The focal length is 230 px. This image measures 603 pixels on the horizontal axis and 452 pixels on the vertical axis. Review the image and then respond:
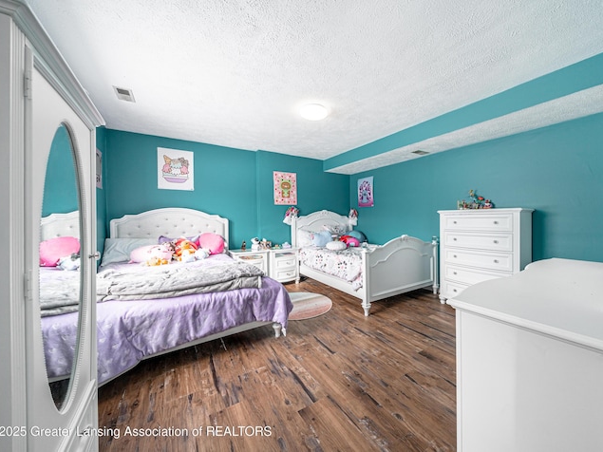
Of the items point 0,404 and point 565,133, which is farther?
point 565,133

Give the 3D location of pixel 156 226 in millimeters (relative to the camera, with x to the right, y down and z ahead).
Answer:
(-2153, 8, 3462)

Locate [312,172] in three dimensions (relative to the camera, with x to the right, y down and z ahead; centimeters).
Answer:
(24, -111, 484)

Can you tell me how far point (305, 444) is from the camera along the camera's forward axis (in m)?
1.22

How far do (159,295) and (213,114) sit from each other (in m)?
2.08

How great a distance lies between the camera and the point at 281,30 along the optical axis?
60.8 inches

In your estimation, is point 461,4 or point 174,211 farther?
point 174,211

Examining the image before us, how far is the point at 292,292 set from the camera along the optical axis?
361 cm

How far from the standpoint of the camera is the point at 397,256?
3155mm

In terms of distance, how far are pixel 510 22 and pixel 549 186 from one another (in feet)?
6.68

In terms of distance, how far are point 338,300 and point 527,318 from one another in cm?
275

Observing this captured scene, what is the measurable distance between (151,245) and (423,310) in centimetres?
355

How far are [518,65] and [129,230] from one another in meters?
4.60

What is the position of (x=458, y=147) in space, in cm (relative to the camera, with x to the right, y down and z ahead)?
(228, -114, 340)

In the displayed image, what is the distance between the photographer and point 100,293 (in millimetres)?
1638

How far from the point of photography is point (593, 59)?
1775 millimetres

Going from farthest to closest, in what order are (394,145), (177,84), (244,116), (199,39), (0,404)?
(394,145) → (244,116) → (177,84) → (199,39) → (0,404)

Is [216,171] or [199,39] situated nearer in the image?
[199,39]

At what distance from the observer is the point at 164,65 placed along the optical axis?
1878mm

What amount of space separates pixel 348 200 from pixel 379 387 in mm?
4131

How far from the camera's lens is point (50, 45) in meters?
0.62

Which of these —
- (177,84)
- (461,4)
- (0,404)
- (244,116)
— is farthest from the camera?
(244,116)

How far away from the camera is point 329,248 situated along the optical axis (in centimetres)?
384
